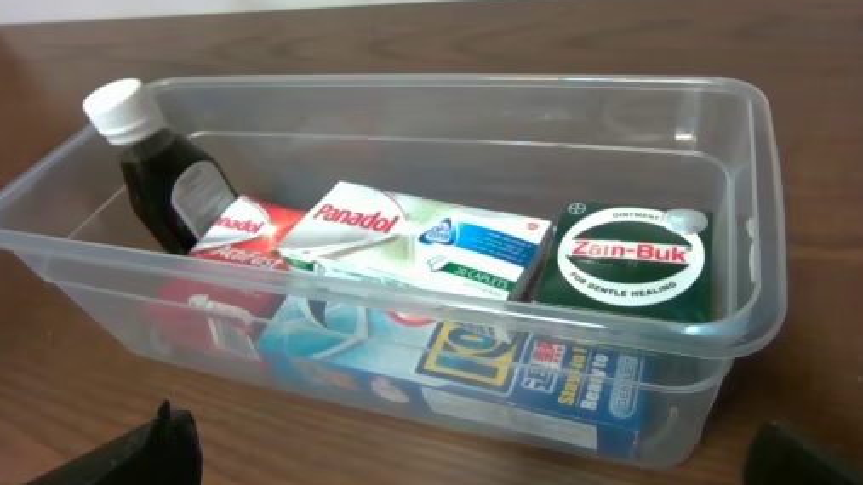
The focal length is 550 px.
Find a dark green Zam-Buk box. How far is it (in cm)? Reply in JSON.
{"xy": [630, 254], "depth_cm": 21.7}
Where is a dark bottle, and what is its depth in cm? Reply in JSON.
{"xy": [176, 181], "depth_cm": 29.1}
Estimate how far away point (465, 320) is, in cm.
16.7
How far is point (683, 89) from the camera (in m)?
0.225
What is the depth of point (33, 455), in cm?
25.7
